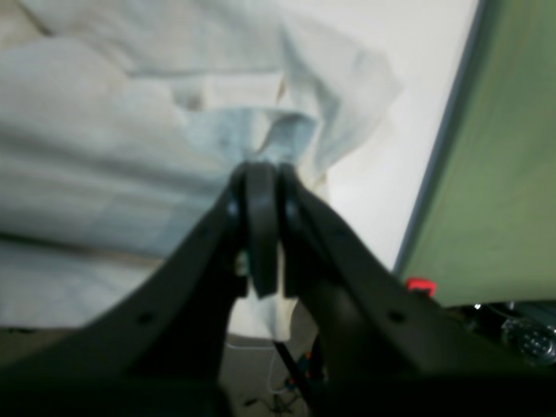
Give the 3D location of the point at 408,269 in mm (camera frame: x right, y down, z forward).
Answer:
(100, 47, 244)

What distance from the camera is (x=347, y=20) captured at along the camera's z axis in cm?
16.7

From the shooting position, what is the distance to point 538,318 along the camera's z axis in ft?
1.715

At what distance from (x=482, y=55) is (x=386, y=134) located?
8.6 cm

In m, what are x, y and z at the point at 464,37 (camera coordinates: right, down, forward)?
(0.117, -0.107, 0.199)

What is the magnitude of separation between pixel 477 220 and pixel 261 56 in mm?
220

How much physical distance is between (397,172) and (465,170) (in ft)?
0.207

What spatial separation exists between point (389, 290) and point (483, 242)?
25.8cm

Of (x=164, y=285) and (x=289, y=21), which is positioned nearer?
(x=164, y=285)

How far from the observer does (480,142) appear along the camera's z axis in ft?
0.759

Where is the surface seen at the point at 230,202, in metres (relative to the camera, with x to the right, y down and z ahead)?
(-0.014, -0.002, 0.096)

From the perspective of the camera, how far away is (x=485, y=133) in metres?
0.231

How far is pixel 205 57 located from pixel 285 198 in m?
0.079

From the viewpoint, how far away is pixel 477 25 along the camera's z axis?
20.0cm

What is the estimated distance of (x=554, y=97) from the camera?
24.7 centimetres

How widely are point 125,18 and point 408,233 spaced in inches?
8.43

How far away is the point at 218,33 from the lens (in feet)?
0.443

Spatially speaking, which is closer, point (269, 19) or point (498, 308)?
point (269, 19)

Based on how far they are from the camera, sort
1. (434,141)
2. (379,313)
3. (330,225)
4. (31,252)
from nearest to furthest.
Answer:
(379,313)
(330,225)
(31,252)
(434,141)

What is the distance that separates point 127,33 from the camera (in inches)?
4.88

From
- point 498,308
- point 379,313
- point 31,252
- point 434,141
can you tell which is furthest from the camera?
point 498,308

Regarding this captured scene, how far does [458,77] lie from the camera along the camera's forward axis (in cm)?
20.7

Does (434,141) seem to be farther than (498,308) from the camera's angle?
No
